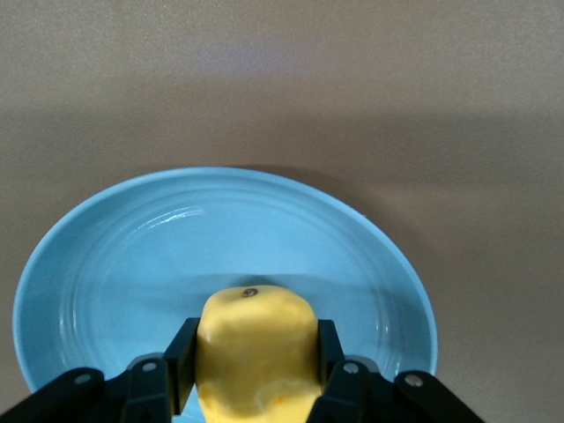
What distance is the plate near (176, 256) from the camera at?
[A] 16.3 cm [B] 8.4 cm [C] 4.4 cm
A

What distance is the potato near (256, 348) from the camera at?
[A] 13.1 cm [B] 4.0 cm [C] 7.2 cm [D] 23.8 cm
A

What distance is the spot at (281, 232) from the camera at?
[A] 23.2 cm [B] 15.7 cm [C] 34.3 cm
B

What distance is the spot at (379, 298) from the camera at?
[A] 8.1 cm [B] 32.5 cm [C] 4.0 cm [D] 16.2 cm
D

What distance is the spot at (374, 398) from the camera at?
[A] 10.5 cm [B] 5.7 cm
A

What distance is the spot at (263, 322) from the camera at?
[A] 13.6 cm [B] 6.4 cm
A

